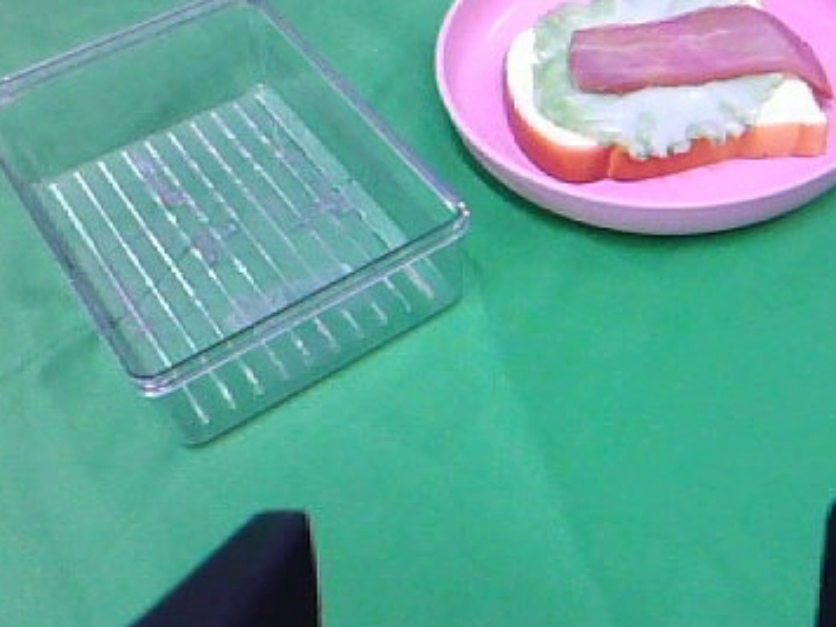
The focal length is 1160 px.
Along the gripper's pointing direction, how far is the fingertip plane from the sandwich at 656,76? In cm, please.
40.8 cm
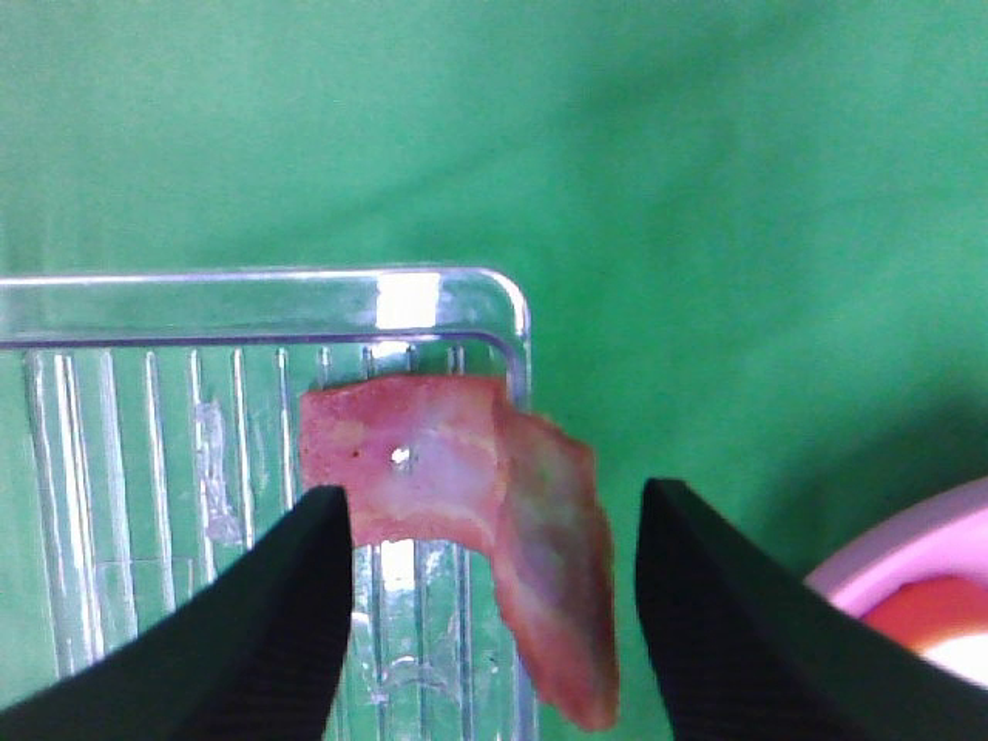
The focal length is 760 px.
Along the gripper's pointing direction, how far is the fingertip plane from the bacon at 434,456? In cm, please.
6.6 cm
